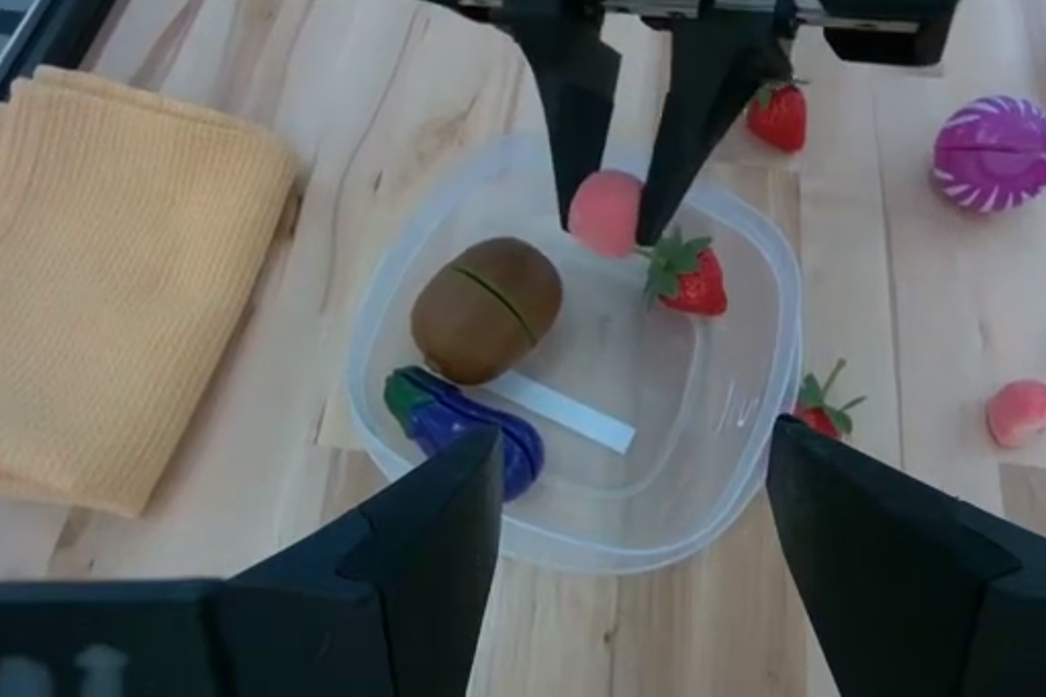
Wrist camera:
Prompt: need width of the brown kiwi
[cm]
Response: About 6.6 cm

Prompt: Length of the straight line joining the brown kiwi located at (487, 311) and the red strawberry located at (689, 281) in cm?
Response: About 9.2 cm

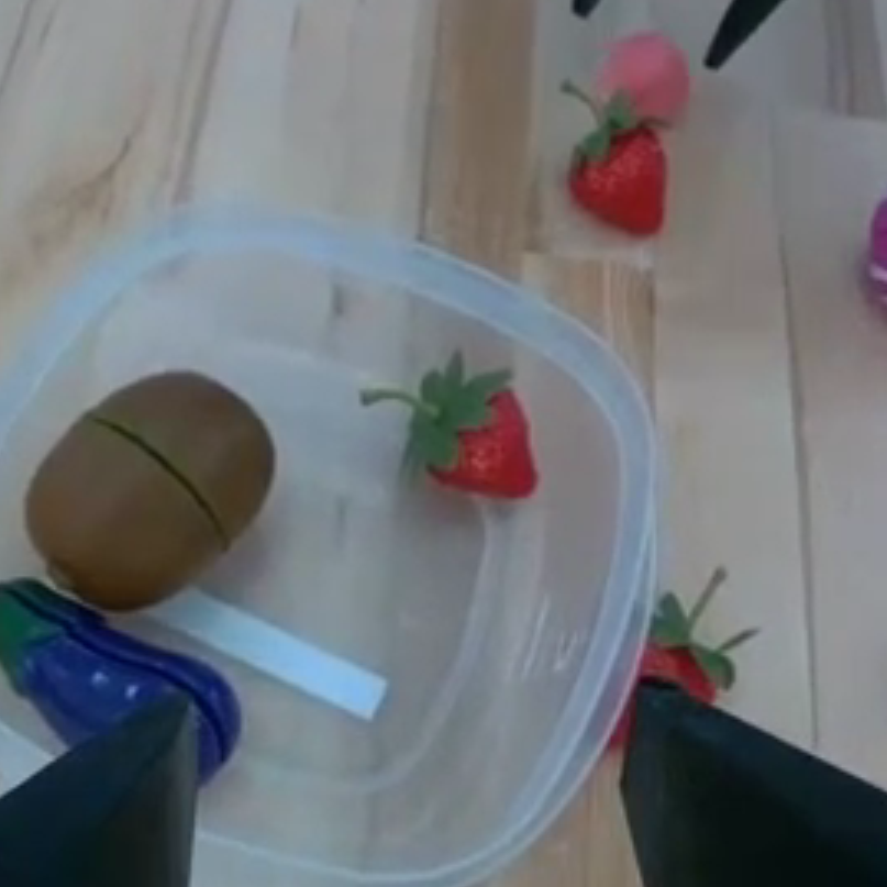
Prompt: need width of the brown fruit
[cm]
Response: About 6.6 cm

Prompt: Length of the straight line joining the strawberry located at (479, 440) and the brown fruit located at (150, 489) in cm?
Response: About 9.2 cm

